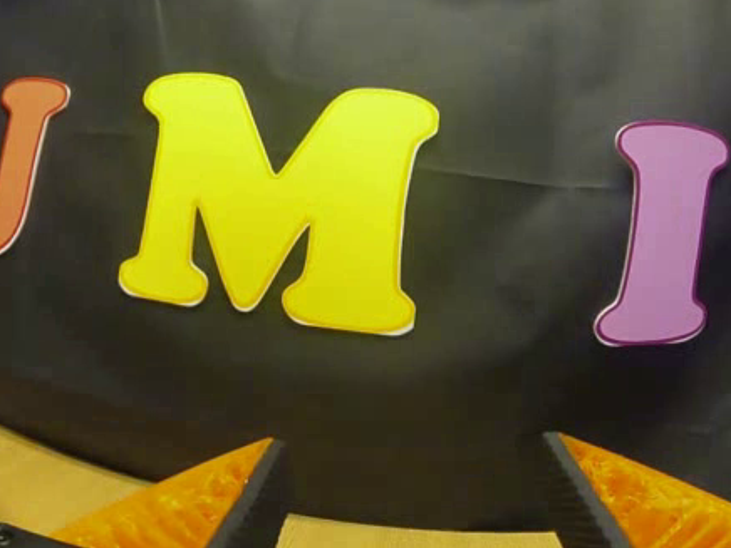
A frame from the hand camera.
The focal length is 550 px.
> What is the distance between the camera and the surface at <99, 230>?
It's roughly 60.6 centimeters from the lens.
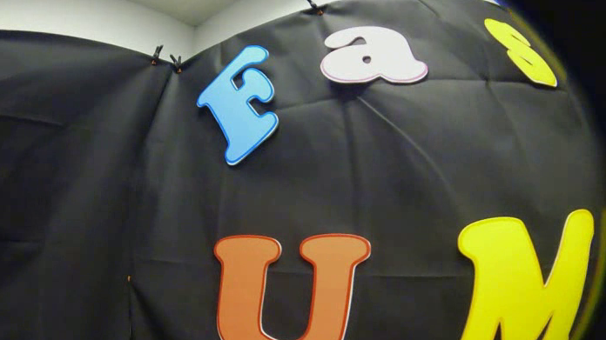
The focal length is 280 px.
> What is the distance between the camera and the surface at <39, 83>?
It's roughly 47.7 centimeters from the lens.
